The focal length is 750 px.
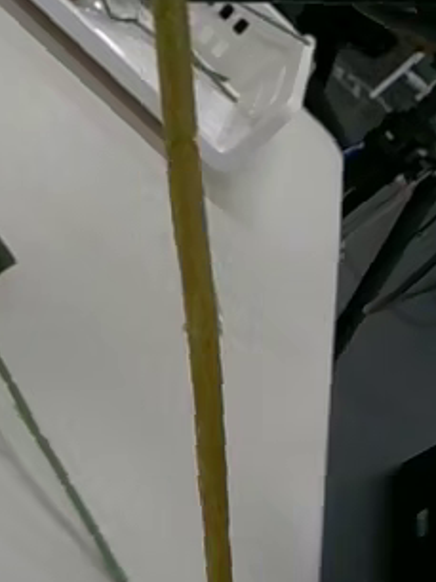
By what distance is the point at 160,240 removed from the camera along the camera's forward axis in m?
0.644

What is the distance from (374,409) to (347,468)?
358 mm

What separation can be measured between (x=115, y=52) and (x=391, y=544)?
1763mm

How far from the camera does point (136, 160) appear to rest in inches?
27.07

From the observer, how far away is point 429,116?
1215mm

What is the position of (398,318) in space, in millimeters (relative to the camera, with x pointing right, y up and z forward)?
(716, -104, 3048)

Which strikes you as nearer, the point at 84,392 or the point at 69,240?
the point at 84,392

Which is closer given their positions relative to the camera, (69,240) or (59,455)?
(59,455)

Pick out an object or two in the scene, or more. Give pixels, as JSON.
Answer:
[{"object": "yellowish stem", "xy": [193, 310]}]

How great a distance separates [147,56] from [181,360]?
41.1 centimetres

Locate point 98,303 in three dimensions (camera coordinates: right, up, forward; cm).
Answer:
(-8.7, -0.8, 53.7)

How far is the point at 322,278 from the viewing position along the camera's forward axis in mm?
838

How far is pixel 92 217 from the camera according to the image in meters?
0.591

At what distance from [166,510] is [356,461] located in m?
1.817

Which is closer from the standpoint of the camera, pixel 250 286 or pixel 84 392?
pixel 84 392

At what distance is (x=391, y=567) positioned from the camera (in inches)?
80.05

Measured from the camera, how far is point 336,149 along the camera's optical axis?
113.0 centimetres

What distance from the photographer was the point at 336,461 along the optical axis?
2125mm
